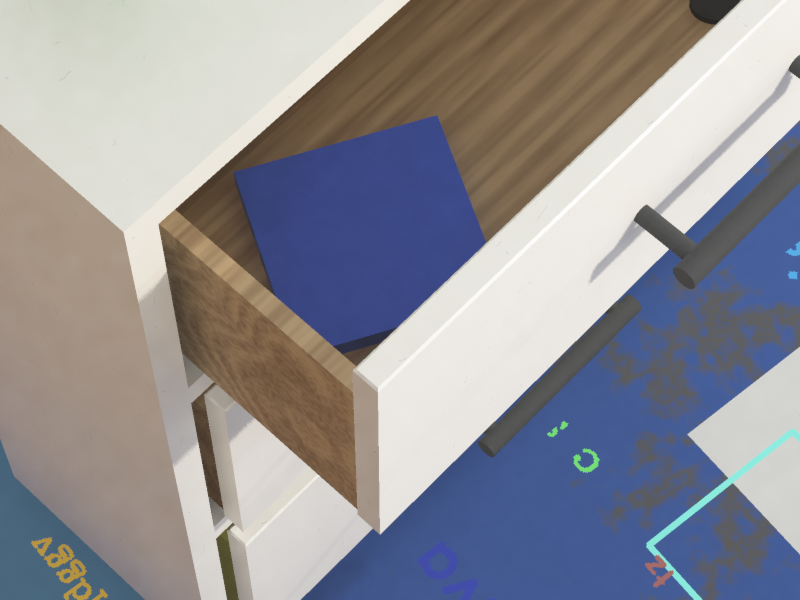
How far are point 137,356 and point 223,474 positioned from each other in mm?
139

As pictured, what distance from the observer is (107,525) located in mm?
1205

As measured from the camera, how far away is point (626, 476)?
4.265 feet

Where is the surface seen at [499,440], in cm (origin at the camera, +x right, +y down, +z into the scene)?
(5.0, 7.0, 121.3)

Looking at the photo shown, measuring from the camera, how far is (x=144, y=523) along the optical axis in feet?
3.727

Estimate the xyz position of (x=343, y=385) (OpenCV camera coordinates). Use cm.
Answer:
(-2.0, 3.0, 85.1)

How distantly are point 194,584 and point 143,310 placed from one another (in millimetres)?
295

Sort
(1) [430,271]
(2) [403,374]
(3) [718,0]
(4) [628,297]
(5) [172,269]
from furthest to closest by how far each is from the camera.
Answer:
(4) [628,297] → (3) [718,0] → (1) [430,271] → (5) [172,269] → (2) [403,374]

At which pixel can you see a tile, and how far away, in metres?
(361, 229), 0.988 metres

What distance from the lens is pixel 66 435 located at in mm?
1127

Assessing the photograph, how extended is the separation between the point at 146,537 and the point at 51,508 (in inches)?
5.66

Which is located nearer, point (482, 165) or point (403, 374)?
point (403, 374)

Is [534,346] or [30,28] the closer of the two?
[30,28]

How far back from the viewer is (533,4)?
104.8 cm

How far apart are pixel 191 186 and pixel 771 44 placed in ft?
0.753

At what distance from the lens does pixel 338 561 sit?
125.9cm

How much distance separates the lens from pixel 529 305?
2.931ft

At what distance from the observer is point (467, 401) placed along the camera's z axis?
2.996 feet
